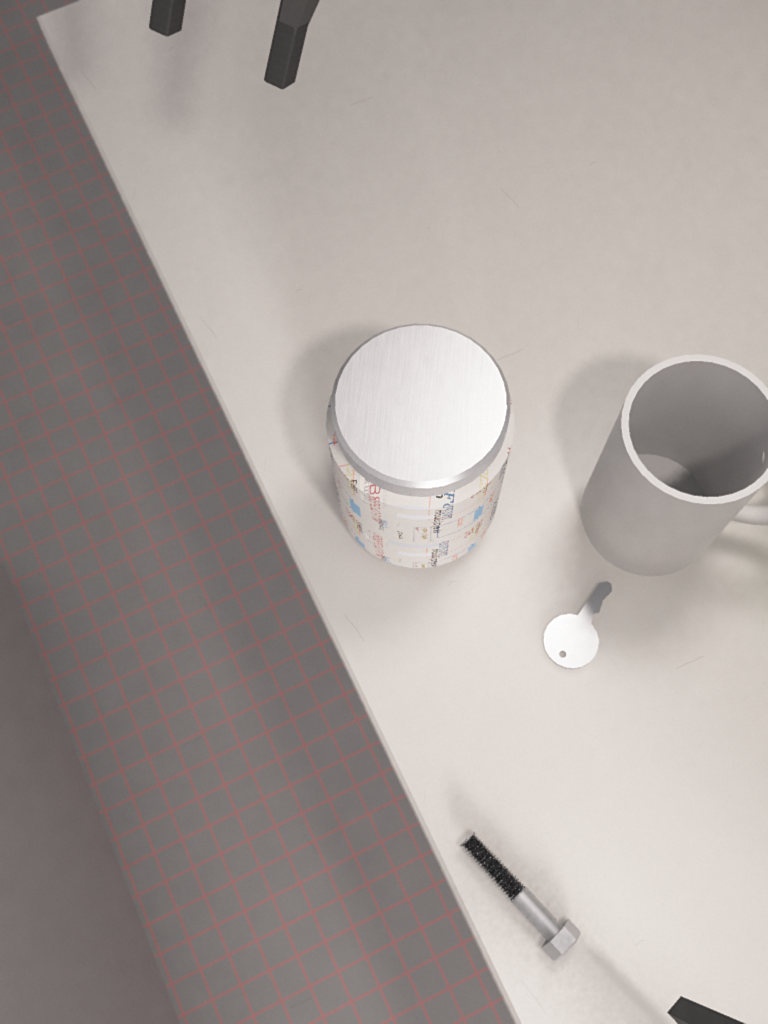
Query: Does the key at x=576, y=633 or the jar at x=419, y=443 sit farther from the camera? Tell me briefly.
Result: The key, by depth.
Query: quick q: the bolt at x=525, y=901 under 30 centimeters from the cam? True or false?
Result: False.
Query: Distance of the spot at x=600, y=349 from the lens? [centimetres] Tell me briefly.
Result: It's 58.9 centimeters away.
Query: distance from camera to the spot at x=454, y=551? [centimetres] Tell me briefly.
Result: 53.0 centimeters, roughly.
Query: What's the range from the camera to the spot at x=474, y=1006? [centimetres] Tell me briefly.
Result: Approximately 123.4 centimeters.
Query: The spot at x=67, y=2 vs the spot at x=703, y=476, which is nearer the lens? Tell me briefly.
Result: I'd say the spot at x=703, y=476.
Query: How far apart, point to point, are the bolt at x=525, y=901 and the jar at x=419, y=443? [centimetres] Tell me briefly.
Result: Straight line: 21.4 centimeters.
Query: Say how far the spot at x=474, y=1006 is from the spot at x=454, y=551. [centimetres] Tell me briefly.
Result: roughly 89.5 centimeters
